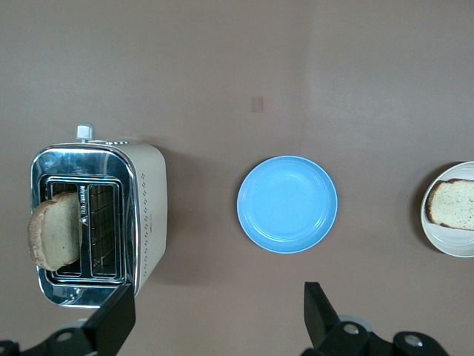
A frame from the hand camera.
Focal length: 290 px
Q: If something struck the toaster on its left as seen in the photo, would the toaster move toward the middle or the edge of the frame? Return JSON.
A: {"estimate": "the middle"}
Q: Sharing only one half of the picture, left or right, which half would mostly show the toaster? Return JSON.
A: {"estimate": "left"}
